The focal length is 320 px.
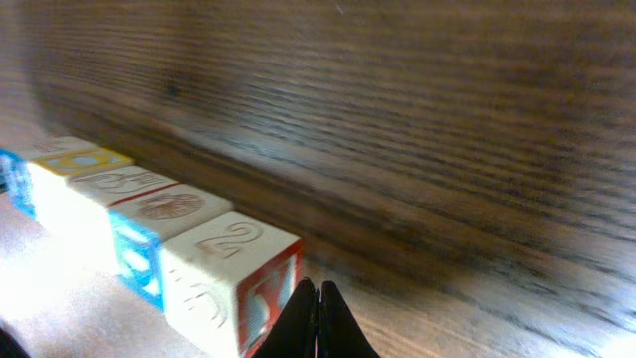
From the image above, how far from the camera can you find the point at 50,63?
16.6 centimetres

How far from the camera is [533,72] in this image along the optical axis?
0.06 metres

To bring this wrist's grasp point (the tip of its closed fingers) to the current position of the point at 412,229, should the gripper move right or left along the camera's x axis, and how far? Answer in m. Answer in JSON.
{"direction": "right", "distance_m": 0.026}

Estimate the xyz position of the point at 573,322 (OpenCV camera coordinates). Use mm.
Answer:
(57, 32, 70)

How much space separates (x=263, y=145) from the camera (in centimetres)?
10.4

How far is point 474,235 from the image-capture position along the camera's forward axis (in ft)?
0.25

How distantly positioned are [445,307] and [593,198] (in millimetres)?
43

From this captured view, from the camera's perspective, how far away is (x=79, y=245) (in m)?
0.13

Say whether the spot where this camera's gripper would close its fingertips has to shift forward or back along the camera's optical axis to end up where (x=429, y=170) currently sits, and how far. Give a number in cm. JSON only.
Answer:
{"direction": "back", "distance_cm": 1.7}

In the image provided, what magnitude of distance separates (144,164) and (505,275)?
142mm

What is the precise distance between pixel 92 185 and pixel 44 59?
100mm

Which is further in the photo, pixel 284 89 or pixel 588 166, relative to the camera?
pixel 284 89

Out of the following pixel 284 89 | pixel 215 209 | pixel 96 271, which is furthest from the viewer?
pixel 96 271

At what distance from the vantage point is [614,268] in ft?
0.21

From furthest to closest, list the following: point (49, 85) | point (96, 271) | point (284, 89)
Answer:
point (96, 271) > point (49, 85) > point (284, 89)

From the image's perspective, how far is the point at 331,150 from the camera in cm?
9.1

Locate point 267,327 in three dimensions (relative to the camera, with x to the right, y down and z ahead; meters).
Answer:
(-0.014, 0.044, 0.095)

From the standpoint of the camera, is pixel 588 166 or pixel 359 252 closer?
pixel 588 166

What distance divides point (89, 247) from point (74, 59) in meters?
0.09

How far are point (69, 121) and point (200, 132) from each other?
106 millimetres

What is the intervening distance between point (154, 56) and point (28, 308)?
0.36 metres

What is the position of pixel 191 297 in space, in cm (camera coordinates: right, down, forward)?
(-3.5, 3.4, 9.2)

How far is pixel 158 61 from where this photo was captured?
120 millimetres

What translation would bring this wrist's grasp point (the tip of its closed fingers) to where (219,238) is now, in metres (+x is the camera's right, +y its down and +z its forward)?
(-0.030, -0.016, 0.005)

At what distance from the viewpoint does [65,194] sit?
0.403 feet

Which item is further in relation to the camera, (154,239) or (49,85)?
(49,85)

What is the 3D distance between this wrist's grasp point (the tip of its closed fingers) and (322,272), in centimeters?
1.1
